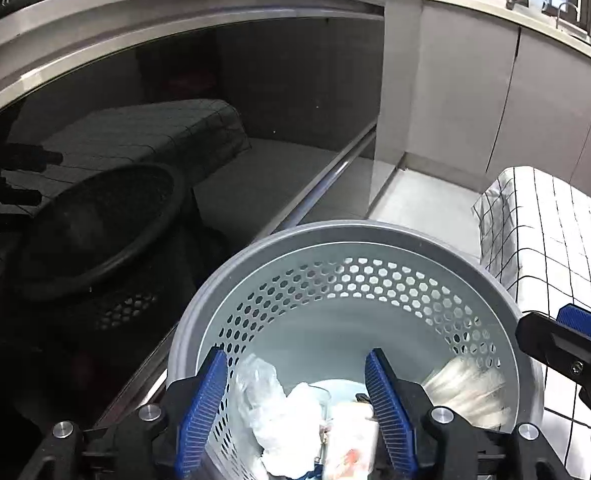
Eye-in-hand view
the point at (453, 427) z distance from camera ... 6 centimeters.
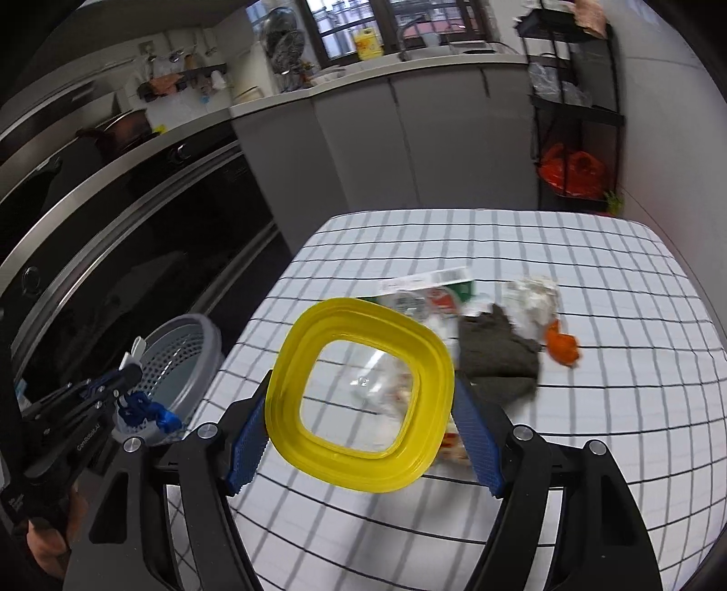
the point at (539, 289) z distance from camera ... 23 centimeters.
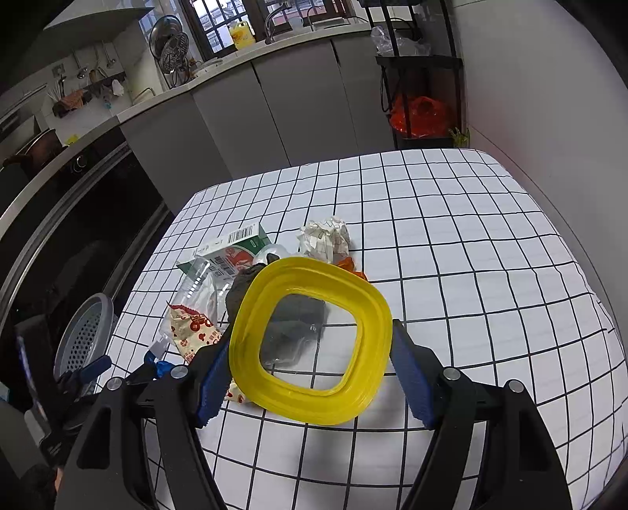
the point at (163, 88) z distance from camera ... 95 centimeters.
